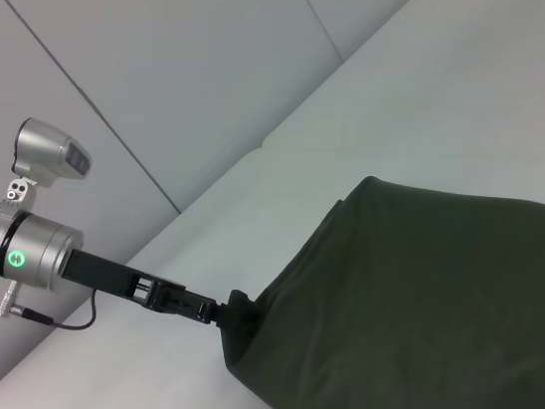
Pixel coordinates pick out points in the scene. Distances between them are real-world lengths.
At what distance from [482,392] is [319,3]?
30.55 inches

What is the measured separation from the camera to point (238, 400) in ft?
1.628

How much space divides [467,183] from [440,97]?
0.203m

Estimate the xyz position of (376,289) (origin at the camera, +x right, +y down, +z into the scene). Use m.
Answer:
(0.086, 0.070, 0.499)

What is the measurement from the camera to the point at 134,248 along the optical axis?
908mm

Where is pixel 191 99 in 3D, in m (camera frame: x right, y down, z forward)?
(-0.123, -0.161, 0.917)

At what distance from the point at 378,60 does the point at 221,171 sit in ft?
0.991

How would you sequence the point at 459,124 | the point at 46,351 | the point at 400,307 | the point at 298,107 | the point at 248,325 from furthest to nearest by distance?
the point at 298,107 > the point at 46,351 > the point at 459,124 > the point at 248,325 > the point at 400,307

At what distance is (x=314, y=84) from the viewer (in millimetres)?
1022

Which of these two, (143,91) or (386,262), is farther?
(143,91)

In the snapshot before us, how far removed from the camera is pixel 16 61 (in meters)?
0.788

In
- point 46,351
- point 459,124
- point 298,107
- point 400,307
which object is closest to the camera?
point 400,307

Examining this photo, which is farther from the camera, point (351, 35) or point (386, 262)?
point (351, 35)

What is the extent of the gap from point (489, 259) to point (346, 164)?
291mm

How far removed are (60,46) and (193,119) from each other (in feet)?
0.701

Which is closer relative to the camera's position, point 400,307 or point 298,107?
point 400,307

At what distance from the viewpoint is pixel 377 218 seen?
57.6 centimetres

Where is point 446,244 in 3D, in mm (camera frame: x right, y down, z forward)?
(142, 33, 493)

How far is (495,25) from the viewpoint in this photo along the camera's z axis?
782 millimetres

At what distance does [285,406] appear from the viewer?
0.455m

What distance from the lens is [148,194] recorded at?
90.8 cm

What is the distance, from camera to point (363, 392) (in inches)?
16.60

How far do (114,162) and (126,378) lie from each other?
0.351 m
